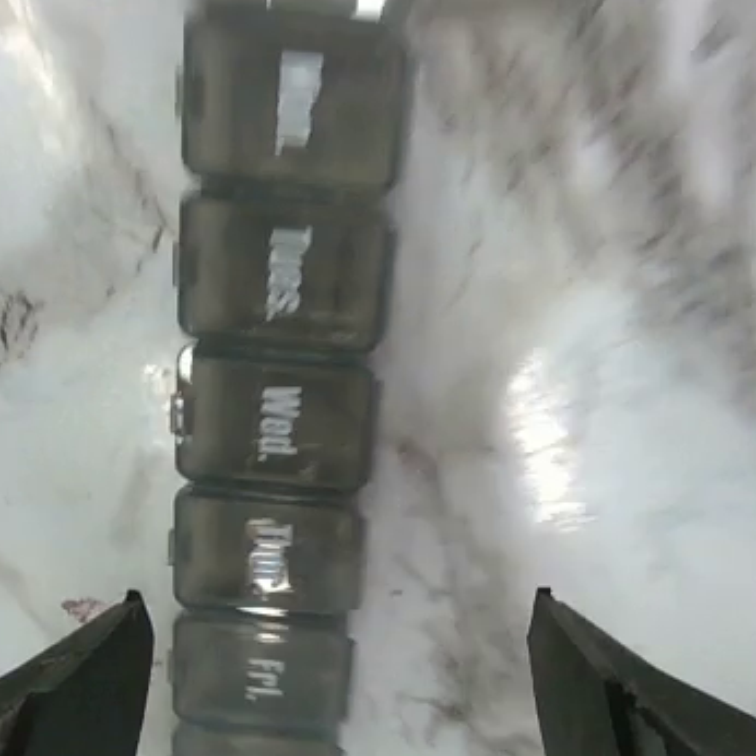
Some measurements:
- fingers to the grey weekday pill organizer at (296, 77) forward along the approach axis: 83 mm.
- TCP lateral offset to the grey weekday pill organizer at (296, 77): Left 8 mm.
